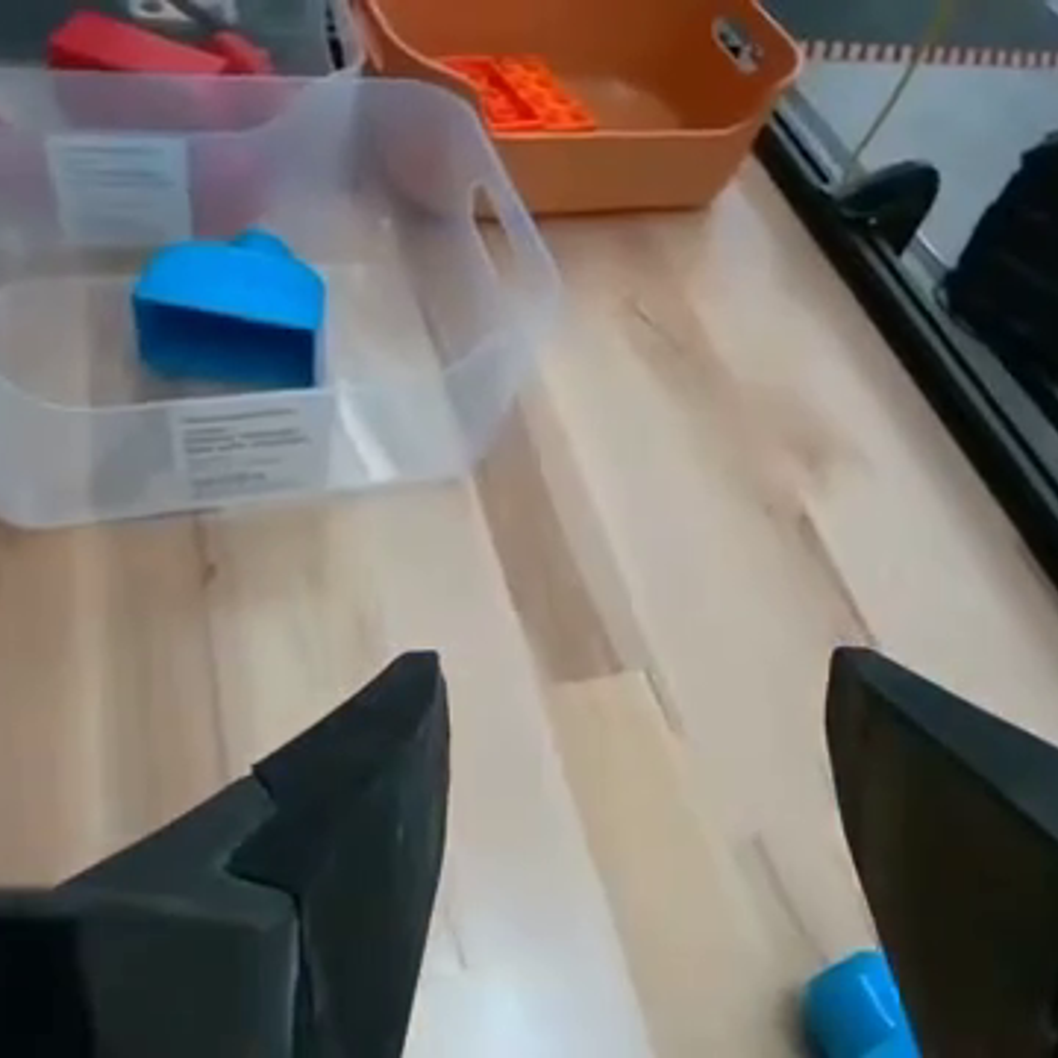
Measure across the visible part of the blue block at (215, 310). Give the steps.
True span ~ 6.4 cm
Edge pixels: (133, 310), (321, 310)
Apparent span = 321 - 133 = 188 px
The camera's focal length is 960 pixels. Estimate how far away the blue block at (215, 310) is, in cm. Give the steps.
Depth = focal length * true span / apparent span = 960 * 6.4 / 188 = 32.7 cm
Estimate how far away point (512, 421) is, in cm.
37.9
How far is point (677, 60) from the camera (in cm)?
53.4
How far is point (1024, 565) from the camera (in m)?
0.390
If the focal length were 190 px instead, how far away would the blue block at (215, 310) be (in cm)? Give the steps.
Depth = focal length * true span / apparent span = 190 * 6.4 / 188 = 6.5 cm
